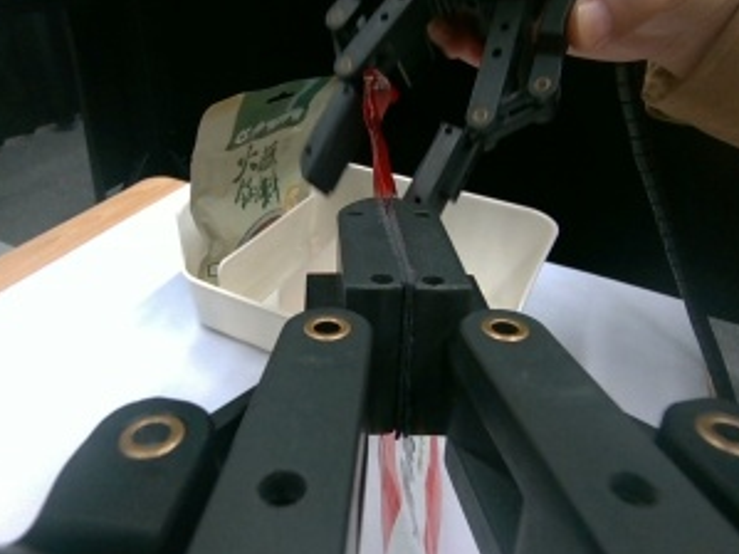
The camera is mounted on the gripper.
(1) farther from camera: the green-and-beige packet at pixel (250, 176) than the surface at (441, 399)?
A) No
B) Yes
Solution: B)
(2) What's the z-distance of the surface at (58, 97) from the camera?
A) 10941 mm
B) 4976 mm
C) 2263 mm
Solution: C)
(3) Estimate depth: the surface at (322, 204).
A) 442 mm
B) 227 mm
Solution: A)
